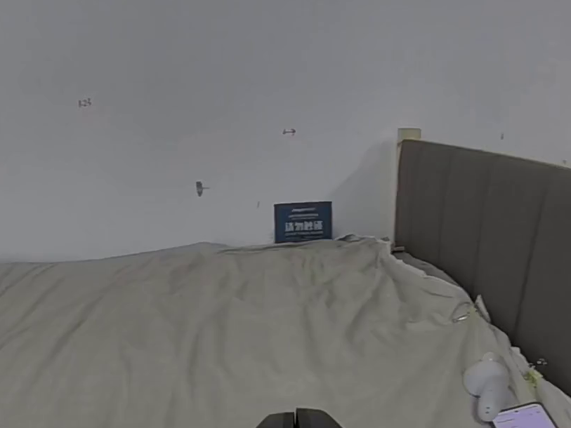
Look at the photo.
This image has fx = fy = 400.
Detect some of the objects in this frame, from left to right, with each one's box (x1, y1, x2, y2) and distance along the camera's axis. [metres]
dark blue sign: [275, 201, 333, 243]; 1.214 m
white plastic device: [463, 353, 513, 423]; 0.475 m

